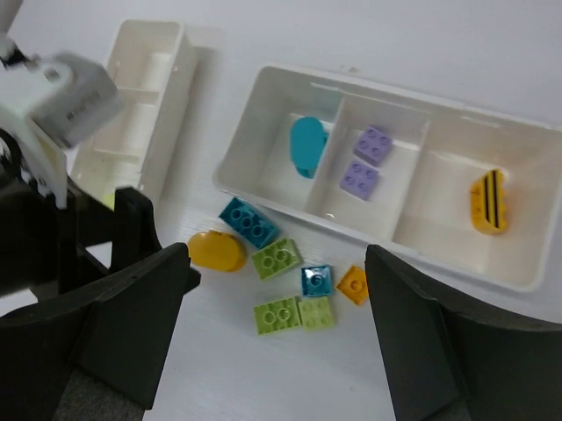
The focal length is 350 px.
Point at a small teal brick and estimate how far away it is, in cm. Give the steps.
Location: (244, 219)
Endpoints: (240, 234), (258, 212)
Span in pixels = √((258 − 240)² + (234 − 212)²) = 28 px
Physical span ≈ 3.2 cm
Depth = focal length × physical span / span in pixels = 350 × 3.2 / 28 = 40.0 cm
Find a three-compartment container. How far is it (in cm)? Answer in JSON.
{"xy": [450, 142], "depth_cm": 36.4}
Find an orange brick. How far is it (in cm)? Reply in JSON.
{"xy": [352, 284], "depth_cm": 36.1}
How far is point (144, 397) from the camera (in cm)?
10.6
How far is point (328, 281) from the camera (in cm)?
35.9
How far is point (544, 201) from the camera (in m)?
0.285
